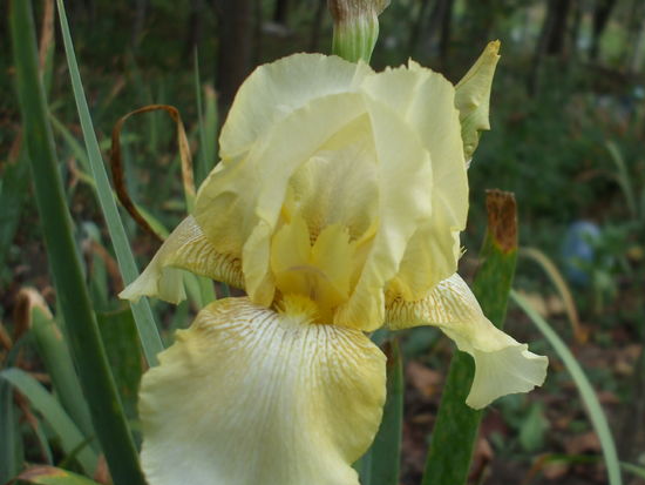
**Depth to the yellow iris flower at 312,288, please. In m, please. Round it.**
~0.34 meters

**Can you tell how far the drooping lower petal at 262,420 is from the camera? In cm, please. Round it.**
~30 centimeters

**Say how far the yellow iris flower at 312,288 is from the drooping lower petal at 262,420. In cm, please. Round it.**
~5 centimeters

